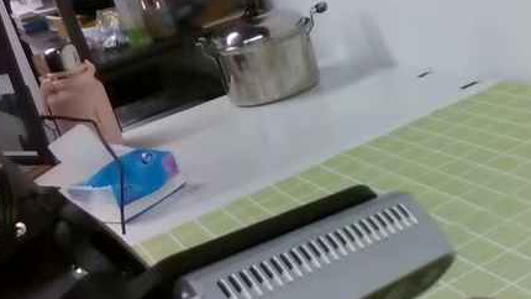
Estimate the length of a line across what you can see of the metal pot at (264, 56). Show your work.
Real size ≈ 18.1 cm
Edges: (261, 12), (271, 102)
Apparent size = sqrt((271 - 261)^2 + (102 - 12)^2) = 91 px
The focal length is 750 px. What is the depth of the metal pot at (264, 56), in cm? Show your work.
Distance = focal length * real size / apparent size = 750 * 18.1 / 91 = 149.2 cm
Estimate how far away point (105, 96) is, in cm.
145.2
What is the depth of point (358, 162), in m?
1.046
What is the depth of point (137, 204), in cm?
108.2
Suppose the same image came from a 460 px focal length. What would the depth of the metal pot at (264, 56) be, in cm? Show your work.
Distance = focal length * real size / apparent size = 460 * 18.1 / 91 = 91.5 cm
